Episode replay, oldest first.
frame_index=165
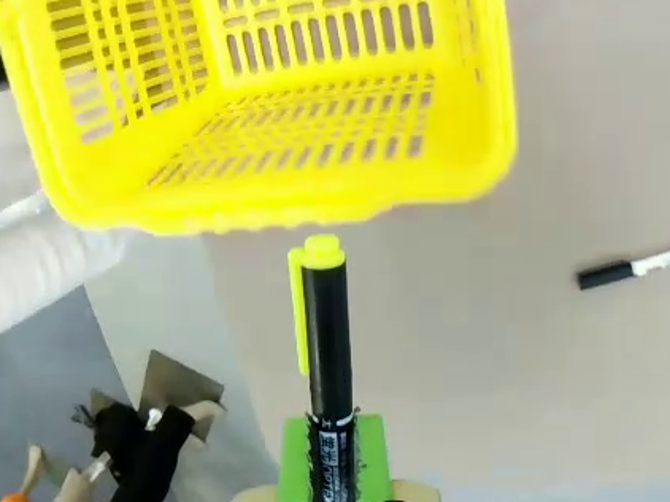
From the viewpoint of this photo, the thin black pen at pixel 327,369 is 12 centimetres away.
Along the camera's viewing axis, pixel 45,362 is 211 centimetres out.
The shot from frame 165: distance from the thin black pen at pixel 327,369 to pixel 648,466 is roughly 57 centimetres
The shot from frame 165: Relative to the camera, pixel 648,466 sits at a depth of 53 centimetres.
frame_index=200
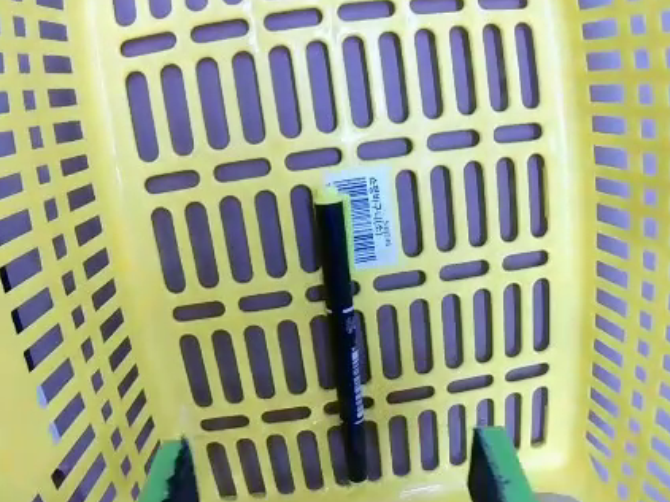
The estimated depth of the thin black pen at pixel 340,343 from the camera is 23 centimetres.
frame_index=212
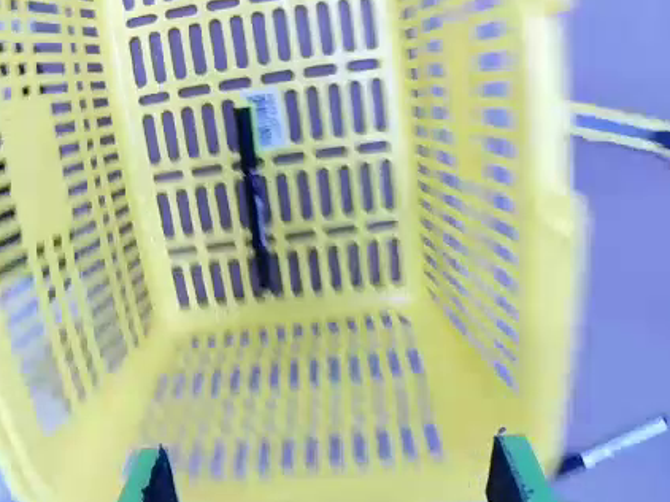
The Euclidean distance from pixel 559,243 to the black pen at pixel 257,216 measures 22 centimetres.
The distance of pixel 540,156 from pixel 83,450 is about 26 centimetres.
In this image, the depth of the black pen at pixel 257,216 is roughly 37 centimetres.
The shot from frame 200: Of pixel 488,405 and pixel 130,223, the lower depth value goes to pixel 130,223.
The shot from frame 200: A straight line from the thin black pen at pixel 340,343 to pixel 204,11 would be 14 centimetres long.
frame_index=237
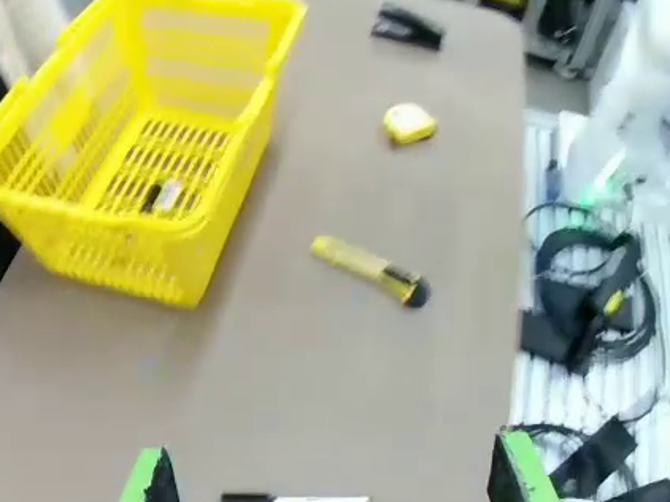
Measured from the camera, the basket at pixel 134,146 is 73 centimetres away.
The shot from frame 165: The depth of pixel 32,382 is 220 centimetres.
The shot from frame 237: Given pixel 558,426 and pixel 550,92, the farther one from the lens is pixel 550,92.
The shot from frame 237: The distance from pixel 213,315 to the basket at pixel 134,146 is 28 centimetres.
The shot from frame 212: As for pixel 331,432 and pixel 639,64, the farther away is pixel 639,64.
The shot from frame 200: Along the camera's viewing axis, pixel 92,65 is 20 centimetres out.
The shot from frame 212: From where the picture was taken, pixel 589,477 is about 46 centimetres away.
